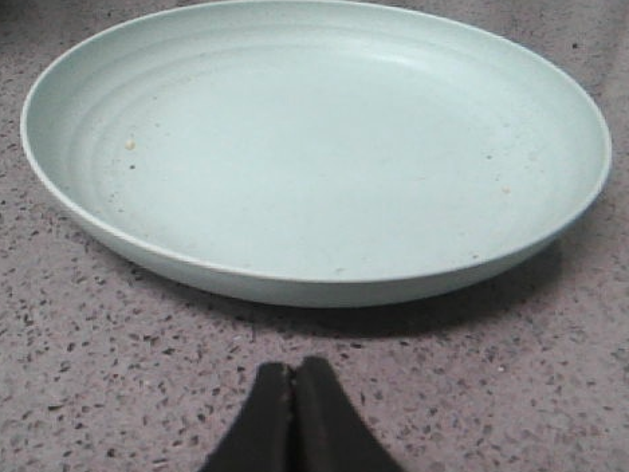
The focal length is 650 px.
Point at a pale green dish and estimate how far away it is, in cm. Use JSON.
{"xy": [309, 145], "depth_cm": 26.2}
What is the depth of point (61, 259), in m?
0.208
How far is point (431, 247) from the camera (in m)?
0.214
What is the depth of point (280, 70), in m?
0.310
